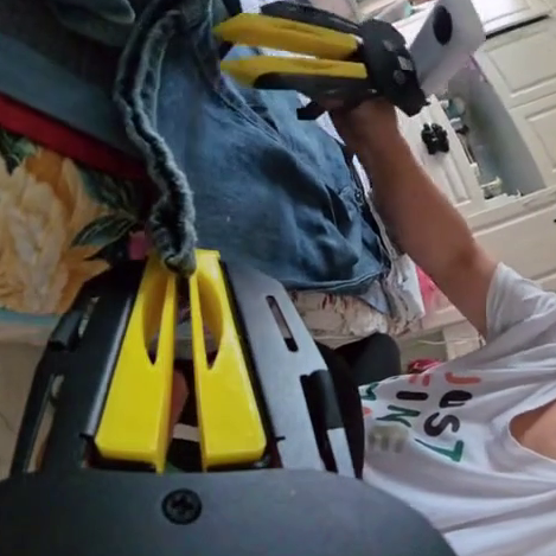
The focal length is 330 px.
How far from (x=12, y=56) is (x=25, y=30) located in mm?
30

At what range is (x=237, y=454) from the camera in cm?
6.5

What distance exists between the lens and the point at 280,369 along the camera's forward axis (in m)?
0.082

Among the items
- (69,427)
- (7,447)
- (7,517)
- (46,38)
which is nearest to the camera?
(7,517)

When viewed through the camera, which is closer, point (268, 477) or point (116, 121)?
point (268, 477)

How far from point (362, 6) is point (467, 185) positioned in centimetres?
189.9

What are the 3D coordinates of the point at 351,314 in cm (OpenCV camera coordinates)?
(18.7, 9.2, 84.6)

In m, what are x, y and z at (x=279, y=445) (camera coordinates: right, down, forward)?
(0.002, 0.035, 0.067)

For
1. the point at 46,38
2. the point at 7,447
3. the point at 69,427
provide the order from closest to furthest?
the point at 69,427 → the point at 46,38 → the point at 7,447

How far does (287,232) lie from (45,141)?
12.72 inches

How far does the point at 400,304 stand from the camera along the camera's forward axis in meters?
1.557

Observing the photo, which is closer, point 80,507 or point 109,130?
point 80,507

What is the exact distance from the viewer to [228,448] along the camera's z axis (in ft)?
0.213

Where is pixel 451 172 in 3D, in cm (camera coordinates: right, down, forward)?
(118.6, -65.6, 205.6)

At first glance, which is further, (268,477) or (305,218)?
(305,218)

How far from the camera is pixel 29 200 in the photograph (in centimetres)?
14.4

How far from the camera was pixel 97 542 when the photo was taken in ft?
0.127

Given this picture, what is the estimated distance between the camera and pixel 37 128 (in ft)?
0.460

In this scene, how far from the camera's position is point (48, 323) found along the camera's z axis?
0.626 ft

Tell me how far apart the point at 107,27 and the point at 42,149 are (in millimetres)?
94

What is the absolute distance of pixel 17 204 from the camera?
138 mm

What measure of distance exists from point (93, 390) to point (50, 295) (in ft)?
0.498

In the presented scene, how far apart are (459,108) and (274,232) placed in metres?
2.833
